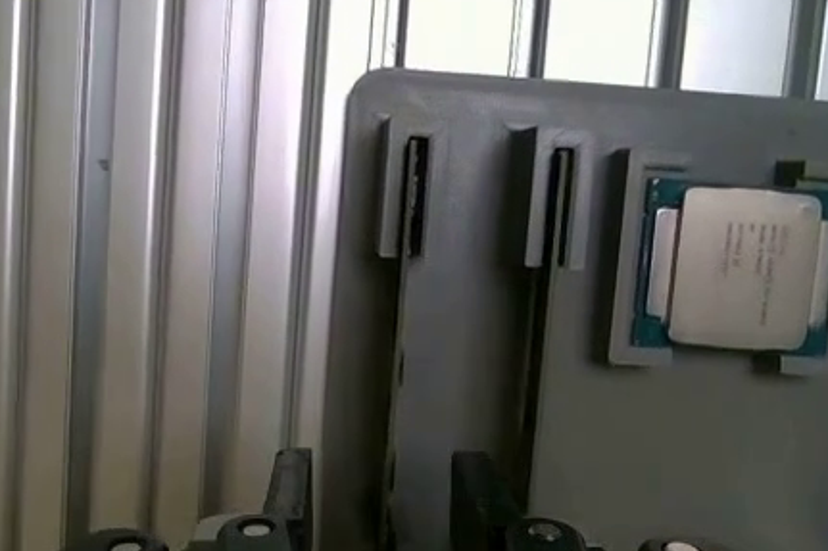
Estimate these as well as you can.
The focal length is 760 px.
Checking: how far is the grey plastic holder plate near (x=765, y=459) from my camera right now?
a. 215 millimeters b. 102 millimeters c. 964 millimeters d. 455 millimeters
a.
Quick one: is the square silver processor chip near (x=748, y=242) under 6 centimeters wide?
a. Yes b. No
a.
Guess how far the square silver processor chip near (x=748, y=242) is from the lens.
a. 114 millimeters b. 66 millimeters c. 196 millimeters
c.
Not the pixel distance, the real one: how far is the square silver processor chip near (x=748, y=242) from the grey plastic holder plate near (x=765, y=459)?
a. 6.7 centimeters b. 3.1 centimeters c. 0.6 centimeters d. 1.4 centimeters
a.
